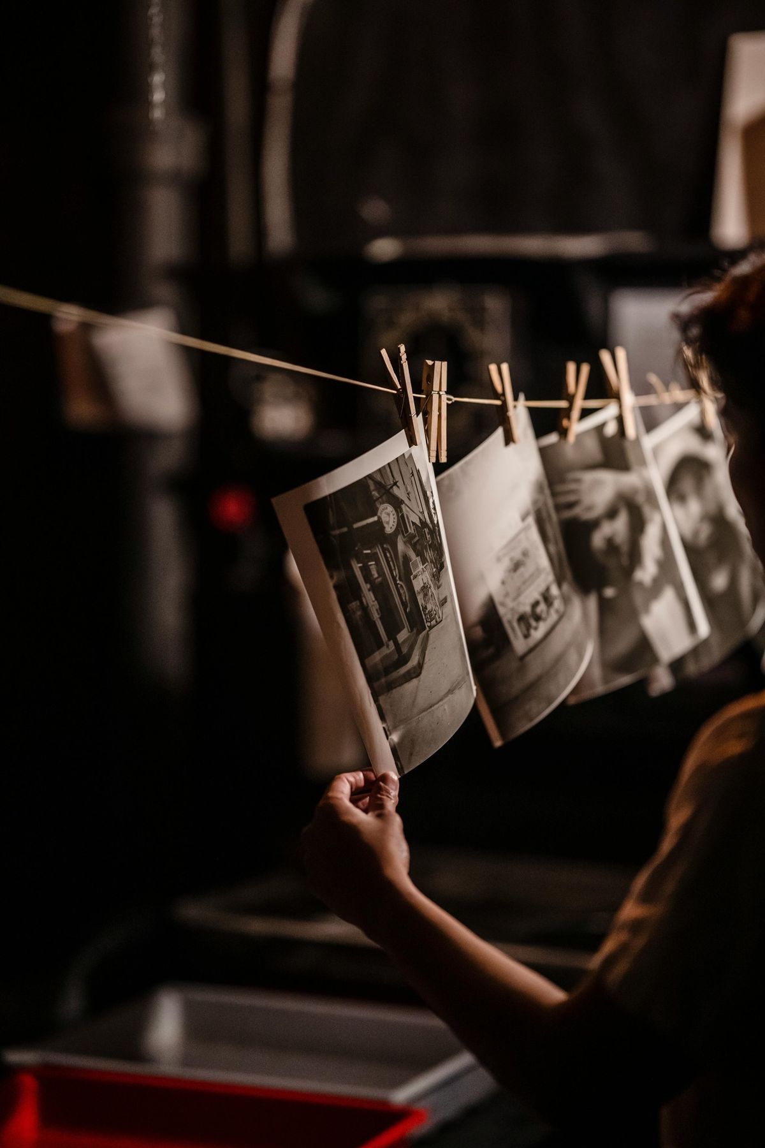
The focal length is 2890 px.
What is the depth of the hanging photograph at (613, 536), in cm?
235.6
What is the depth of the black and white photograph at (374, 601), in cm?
201.7
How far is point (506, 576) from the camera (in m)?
2.146
